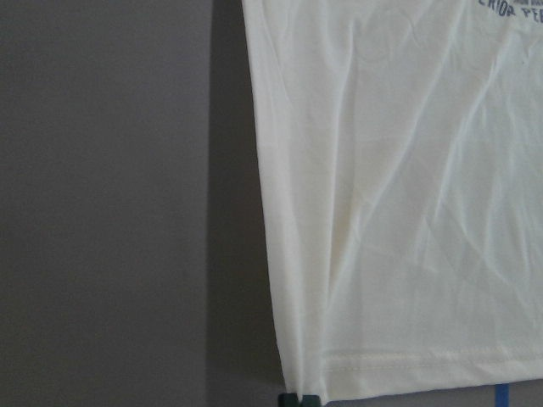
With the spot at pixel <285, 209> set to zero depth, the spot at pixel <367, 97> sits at 3.6 cm.
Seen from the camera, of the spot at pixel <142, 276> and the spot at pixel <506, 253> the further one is the spot at pixel <506, 253>.
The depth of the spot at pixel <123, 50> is 19.0 cm.
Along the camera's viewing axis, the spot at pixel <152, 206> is 18.8 cm out.
